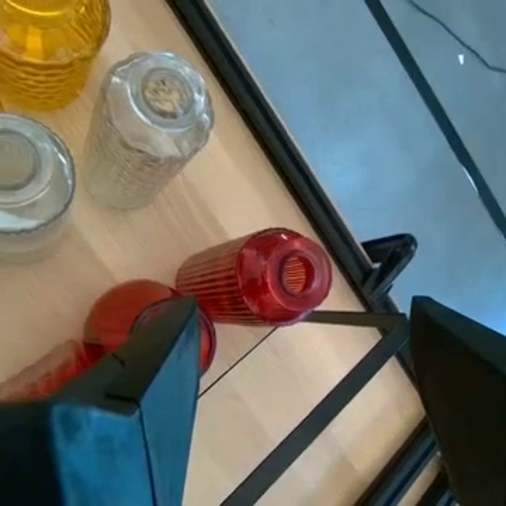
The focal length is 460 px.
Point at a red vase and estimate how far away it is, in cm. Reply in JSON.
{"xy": [259, 279], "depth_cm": 21.6}
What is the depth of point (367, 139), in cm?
157.3
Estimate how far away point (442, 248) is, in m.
1.67
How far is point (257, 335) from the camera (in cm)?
34.8
